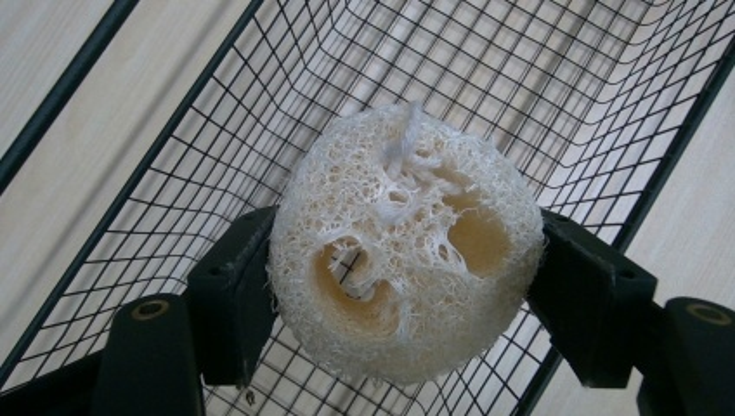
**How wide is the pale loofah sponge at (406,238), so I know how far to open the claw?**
Around 5.4 centimeters across.

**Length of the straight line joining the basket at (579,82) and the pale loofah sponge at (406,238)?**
I get 18.8 centimeters.

